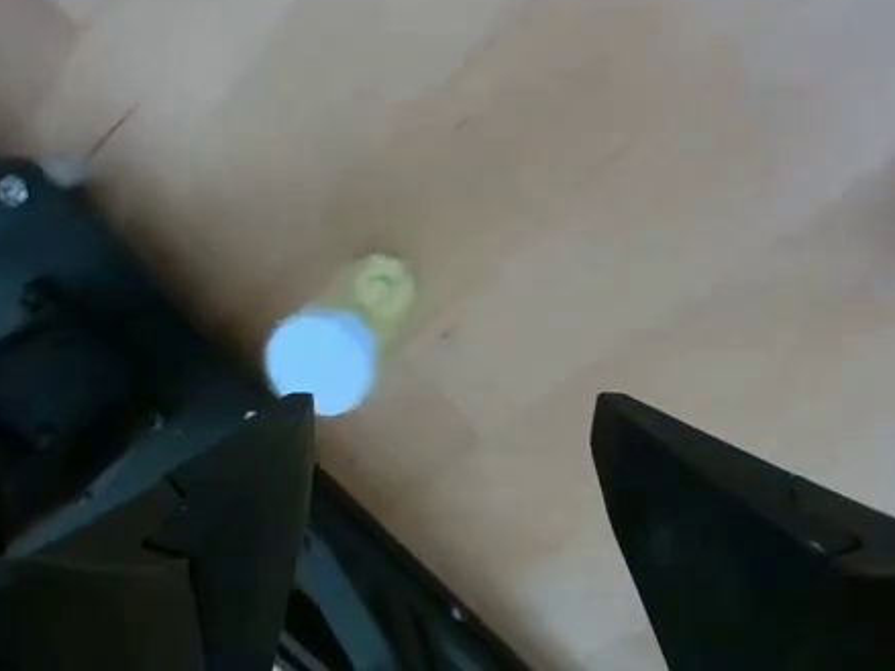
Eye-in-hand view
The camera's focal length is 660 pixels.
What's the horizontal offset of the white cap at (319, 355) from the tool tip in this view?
28 mm left
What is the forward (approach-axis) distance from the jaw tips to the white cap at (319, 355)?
50 mm
